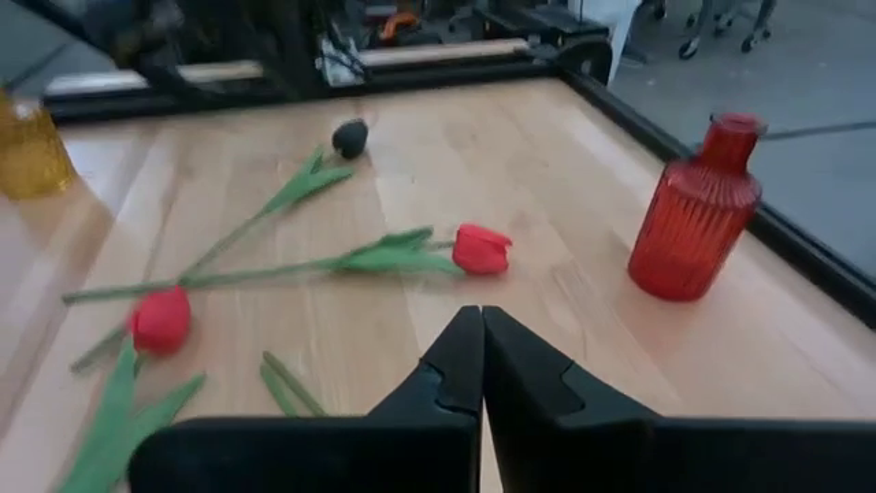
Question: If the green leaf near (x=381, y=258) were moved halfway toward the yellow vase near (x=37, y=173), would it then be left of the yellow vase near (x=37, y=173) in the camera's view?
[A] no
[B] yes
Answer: A

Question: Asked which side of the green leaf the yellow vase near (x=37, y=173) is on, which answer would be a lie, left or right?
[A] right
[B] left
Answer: A

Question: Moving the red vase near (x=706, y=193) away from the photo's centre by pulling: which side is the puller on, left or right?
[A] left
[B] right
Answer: B

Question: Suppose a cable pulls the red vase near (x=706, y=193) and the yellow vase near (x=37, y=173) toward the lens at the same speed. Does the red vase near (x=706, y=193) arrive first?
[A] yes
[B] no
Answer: A

